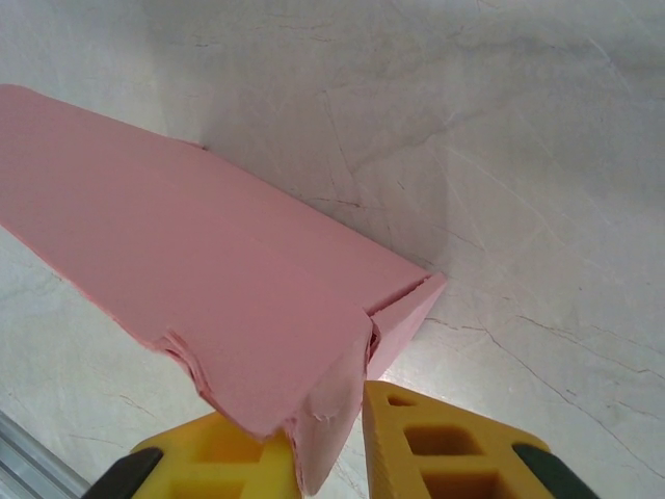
The photo places pixel (309, 466) at a depth of 8.4 cm.
Pixel (65, 128) and pixel (433, 202) sit about 14.5 cm from each other.
A straight line from pixel (309, 466) to pixel (399, 234) would be 12.8 cm long.
In the real scene, pixel (270, 392) and pixel (283, 121) are separated by 16.8 cm, point to point.
The distance from the camera to pixel (399, 234) is 19.5 cm.
In this image, the depth of pixel (26, 136) is roughly 12.2 cm.
Looking at pixel (433, 202) and pixel (270, 392), the camera sits closer to pixel (270, 392).
